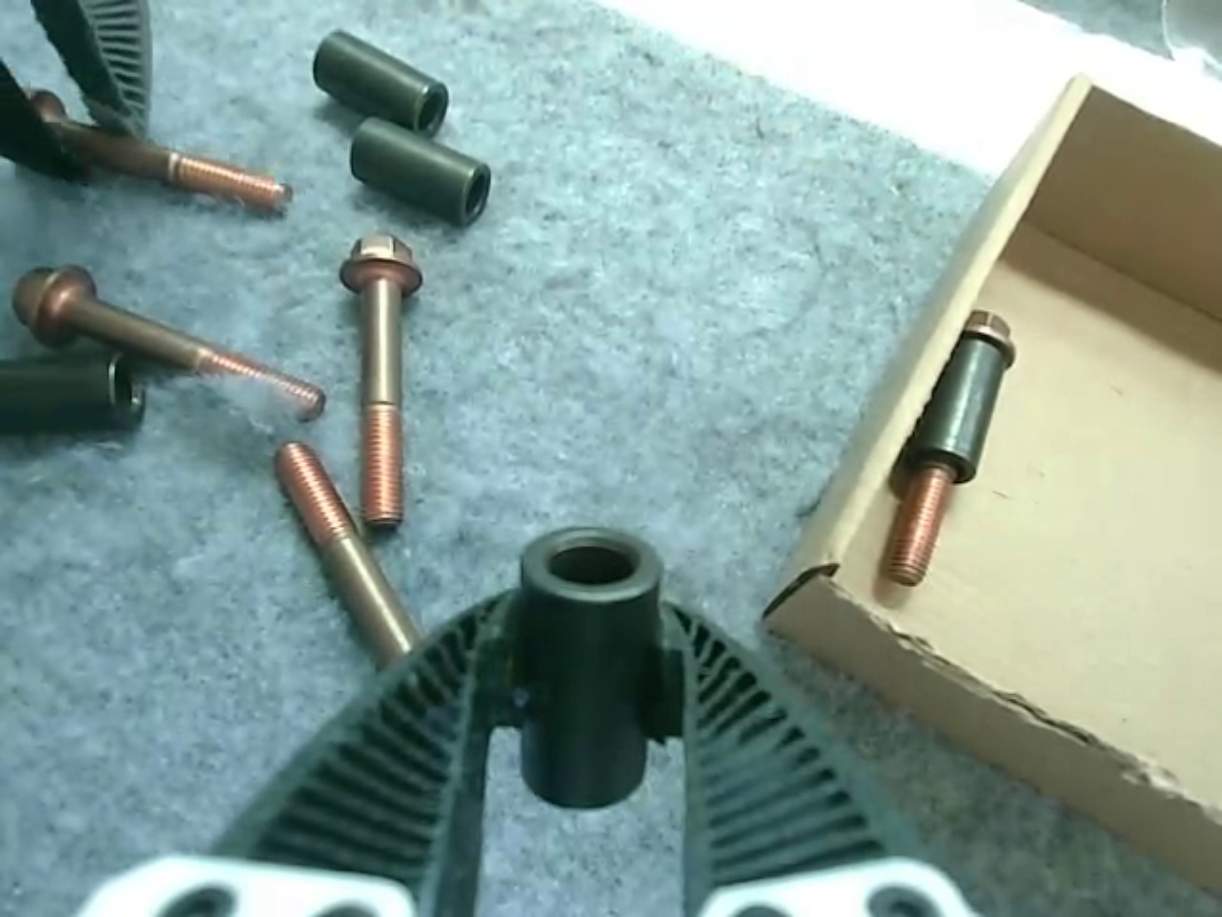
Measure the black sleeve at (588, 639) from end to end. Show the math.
Real size ≈ 3.8 cm
Opposite edges: (588, 528), (588, 807)
Apparent size = 807 - 528 = 279 px
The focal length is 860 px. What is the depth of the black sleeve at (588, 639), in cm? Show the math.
Distance = focal length × real size / apparent size = 860 × 3.8 / 279 = 11.7 cm
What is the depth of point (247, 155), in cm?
24.3
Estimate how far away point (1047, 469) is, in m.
0.228
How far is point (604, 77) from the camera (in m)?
0.267
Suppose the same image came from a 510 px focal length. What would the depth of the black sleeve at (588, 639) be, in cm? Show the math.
Distance = focal length × real size / apparent size = 510 × 3.8 / 279 = 6.9 cm
